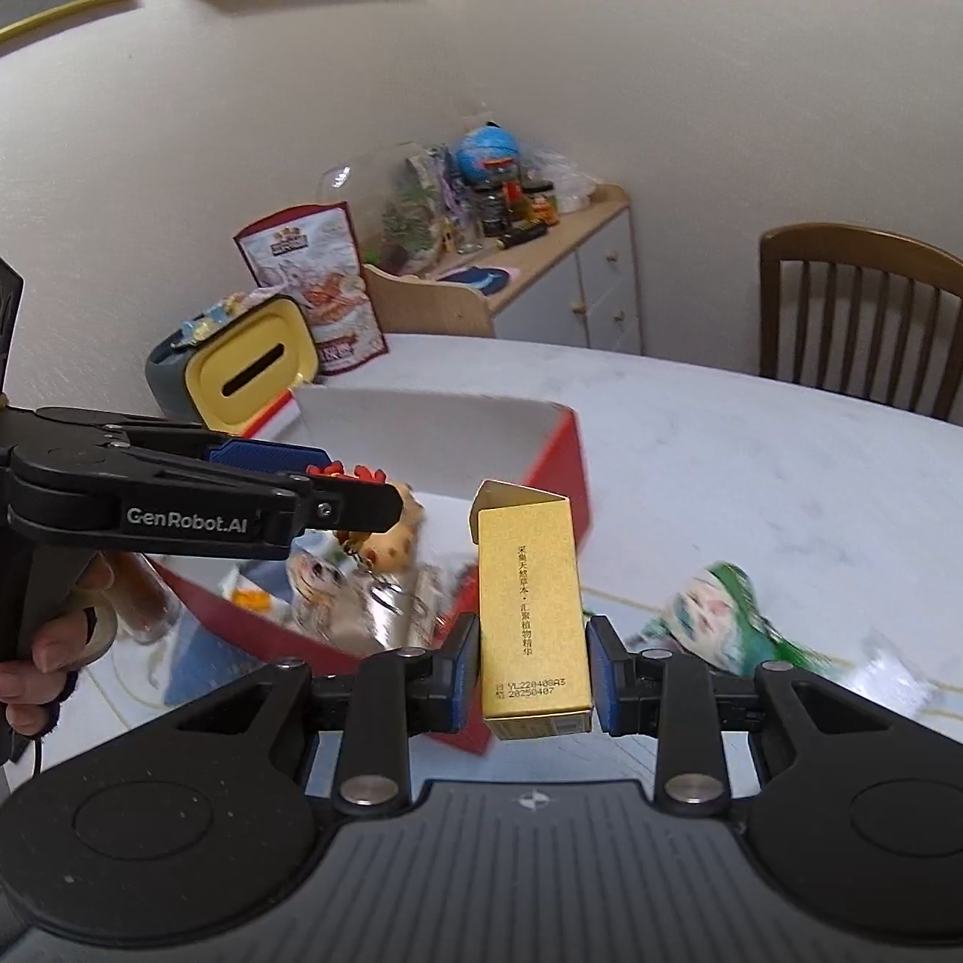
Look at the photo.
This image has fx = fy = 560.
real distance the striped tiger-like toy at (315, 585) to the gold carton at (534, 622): 29.5 centimetres
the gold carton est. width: 2.6 centimetres
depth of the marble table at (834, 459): 43.5 centimetres
